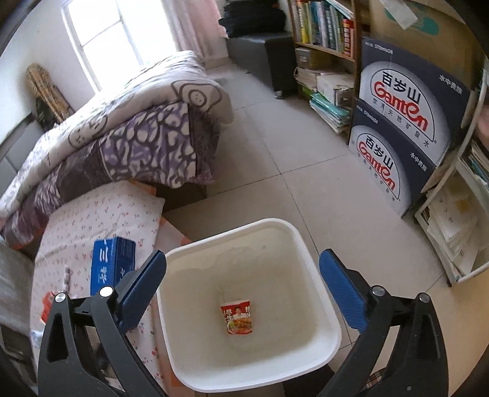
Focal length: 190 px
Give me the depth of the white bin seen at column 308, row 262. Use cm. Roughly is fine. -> 22cm
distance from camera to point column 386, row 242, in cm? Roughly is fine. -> 44cm
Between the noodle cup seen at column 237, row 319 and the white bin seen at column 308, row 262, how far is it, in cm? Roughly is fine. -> 22cm
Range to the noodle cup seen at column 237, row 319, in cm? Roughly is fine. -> 34cm
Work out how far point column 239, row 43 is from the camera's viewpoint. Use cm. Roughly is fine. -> 109cm
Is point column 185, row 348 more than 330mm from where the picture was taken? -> no
